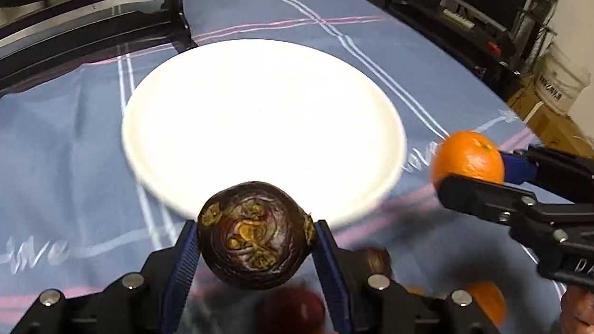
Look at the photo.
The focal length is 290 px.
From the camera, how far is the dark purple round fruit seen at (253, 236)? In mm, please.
Maybe 103 millimeters.
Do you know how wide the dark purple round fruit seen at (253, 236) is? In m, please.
It's about 0.045 meters across.
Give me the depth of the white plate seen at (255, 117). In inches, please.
That's 11.4 inches.
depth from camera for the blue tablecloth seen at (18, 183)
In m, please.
0.206 meters.
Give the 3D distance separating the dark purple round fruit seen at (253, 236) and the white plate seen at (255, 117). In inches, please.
About 7.8 inches.
